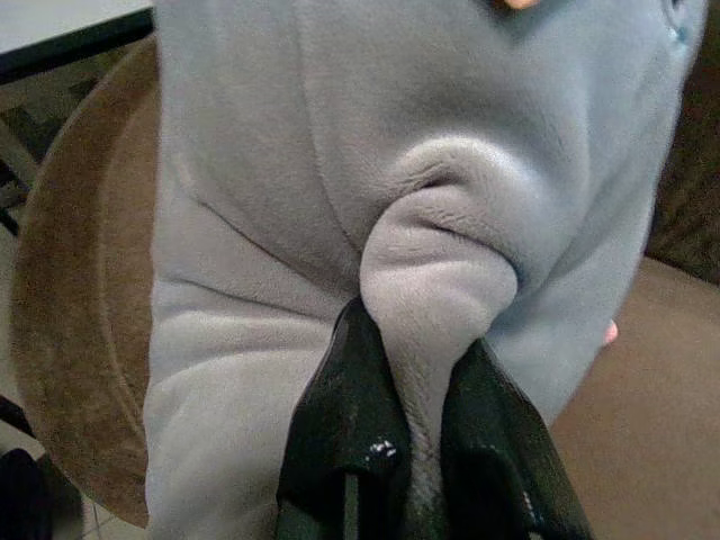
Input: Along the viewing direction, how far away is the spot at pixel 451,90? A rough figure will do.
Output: Estimated at 7 centimeters.
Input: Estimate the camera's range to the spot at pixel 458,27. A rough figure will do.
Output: 7 centimeters from the camera.
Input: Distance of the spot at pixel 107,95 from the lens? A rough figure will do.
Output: About 41 centimeters.
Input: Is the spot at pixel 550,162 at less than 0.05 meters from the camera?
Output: No.
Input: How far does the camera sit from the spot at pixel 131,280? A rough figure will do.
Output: That's 36 centimeters.
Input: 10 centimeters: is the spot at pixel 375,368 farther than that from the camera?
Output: No.
